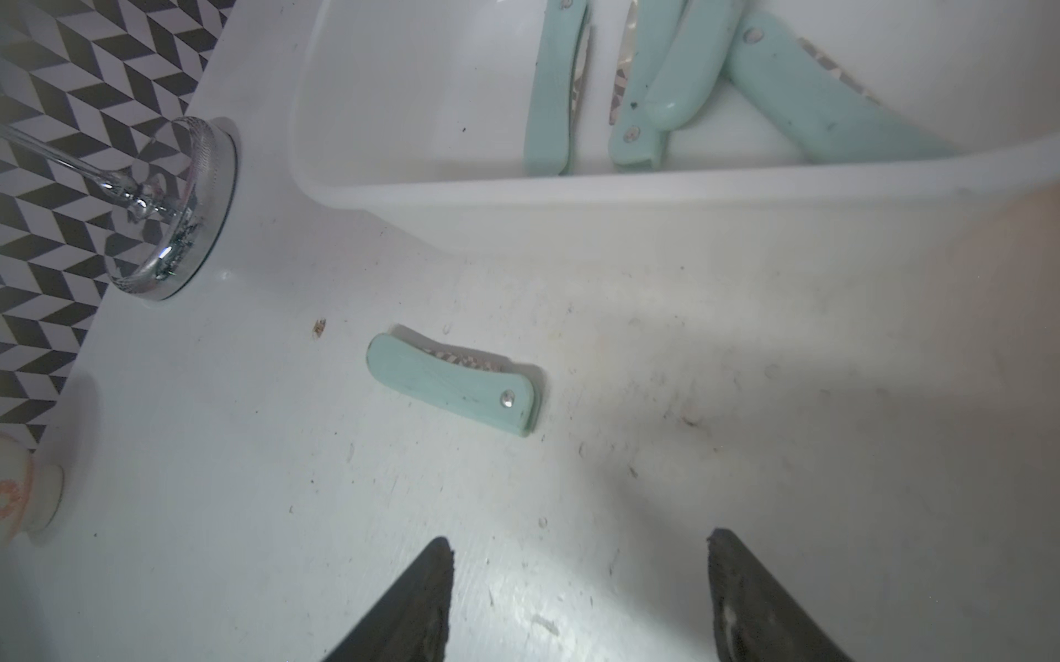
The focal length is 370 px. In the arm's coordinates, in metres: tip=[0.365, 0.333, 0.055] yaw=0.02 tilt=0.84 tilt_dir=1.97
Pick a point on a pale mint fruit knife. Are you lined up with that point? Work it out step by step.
Pale mint fruit knife: pixel (454, 382)
Where the gripper would land, going straight down: (596, 529)
Error right in the picture ≈ -0.060 m
Error up in the picture ≈ 0.050 m
Picture right, in the arm's axes = (cos(yaw), sin(yaw)) = (cos(0.02), sin(0.02)) = (1.000, 0.020)
Picture up, in the arm's axes = (-sin(yaw), cos(yaw)) = (-0.020, 1.000)
Move = error right × picture right + error up × picture up = -0.060 × (1.000, 0.020) + 0.050 × (-0.020, 1.000) = (-0.061, 0.049) m
Goal = tip + move = (0.365, 0.333) + (-0.061, 0.049) = (0.304, 0.382) m
Distance to move = √((-0.061)² + 0.049²) = 0.078 m
Lined up (within 0.02 m)? 0.078 ≥ 0.02, so no
